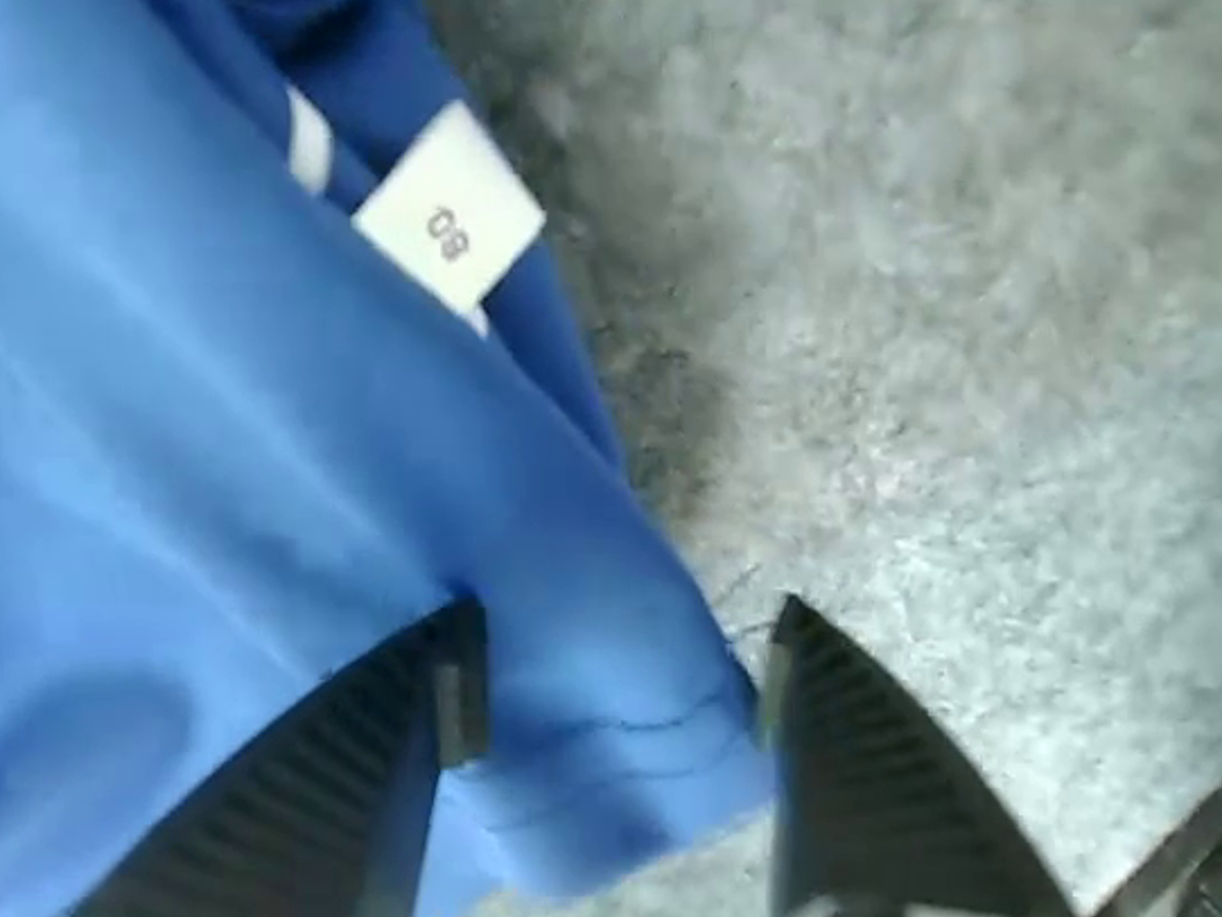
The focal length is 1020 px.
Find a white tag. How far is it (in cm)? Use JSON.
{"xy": [450, 215], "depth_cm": 10.9}
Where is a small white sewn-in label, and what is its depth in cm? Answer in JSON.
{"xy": [310, 136], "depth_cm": 10.6}
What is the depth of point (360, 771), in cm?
10.1
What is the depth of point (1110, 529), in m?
0.144
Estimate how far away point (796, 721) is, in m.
0.107
